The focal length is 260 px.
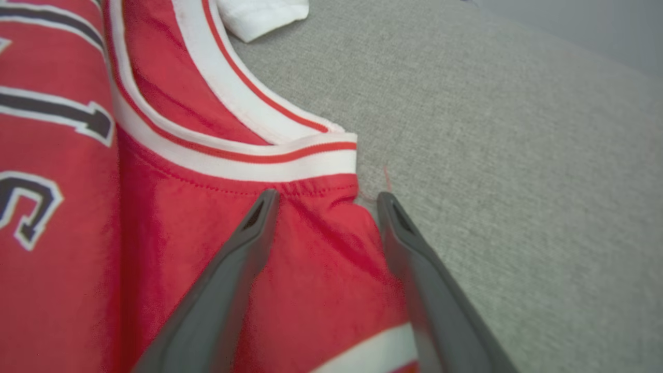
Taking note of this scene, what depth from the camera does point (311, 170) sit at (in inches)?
3.86

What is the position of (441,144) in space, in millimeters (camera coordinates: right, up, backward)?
(51, 18, -116)

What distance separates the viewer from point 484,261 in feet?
0.308

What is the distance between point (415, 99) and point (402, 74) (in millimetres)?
19

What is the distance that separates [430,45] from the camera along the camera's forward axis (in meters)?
0.153

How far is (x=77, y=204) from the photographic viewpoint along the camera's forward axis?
2.68 inches

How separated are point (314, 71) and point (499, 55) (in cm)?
12.3

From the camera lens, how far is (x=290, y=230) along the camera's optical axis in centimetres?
9.3

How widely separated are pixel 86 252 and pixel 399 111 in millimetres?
126

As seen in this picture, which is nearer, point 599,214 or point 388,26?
point 599,214

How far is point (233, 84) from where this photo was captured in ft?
0.370

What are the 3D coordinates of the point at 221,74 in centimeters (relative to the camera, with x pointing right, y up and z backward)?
(-4.9, 4.9, -11.3)

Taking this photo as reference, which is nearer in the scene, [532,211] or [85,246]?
[85,246]

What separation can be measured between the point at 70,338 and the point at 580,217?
0.183 metres

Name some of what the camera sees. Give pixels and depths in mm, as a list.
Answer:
- red cloth (171,233): 89 mm

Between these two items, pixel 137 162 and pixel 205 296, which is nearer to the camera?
pixel 205 296

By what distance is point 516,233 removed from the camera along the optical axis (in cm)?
10.0

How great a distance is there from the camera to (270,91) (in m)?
0.117
